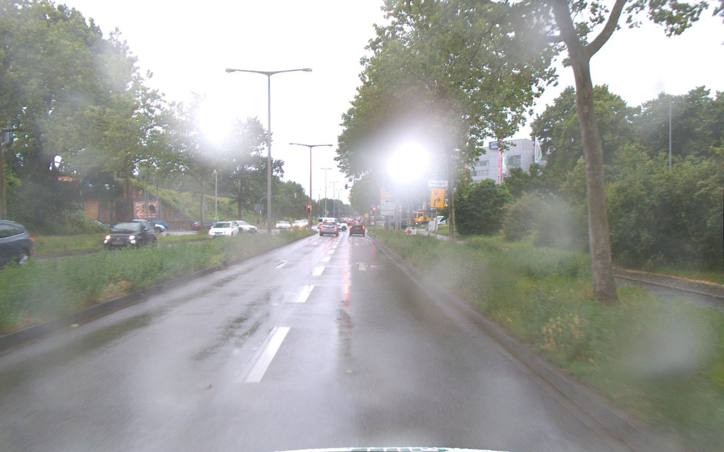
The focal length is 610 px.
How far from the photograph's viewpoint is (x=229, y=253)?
19.6 metres

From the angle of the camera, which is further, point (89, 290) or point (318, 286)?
point (318, 286)

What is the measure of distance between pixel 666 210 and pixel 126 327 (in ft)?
56.3

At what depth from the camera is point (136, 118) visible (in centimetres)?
3505

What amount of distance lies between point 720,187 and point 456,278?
8772 mm

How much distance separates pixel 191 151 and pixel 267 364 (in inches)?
1916

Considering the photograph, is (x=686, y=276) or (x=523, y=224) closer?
(x=686, y=276)

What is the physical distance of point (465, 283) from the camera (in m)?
12.1

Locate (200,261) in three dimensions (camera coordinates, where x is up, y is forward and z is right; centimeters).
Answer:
(-104, 1669, -461)

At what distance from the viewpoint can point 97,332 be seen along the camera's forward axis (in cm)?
919

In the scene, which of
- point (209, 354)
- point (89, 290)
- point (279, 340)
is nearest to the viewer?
point (209, 354)

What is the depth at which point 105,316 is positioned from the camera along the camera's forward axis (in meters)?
9.60

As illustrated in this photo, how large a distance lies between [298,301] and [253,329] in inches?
118

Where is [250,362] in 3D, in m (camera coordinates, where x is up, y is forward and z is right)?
(-1.46, 6.62, -1.28)

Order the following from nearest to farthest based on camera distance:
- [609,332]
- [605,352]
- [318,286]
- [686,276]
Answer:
[605,352] < [609,332] < [318,286] < [686,276]

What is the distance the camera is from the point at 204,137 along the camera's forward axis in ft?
174

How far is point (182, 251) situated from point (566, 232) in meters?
24.4

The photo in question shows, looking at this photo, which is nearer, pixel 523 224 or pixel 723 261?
pixel 723 261

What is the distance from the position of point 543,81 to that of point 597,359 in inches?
349

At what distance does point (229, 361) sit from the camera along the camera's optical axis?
22.0 feet

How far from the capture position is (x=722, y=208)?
56.3 ft

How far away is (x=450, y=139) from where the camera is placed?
20742 millimetres

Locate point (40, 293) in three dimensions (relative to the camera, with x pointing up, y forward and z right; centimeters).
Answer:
(-94, 838, -451)
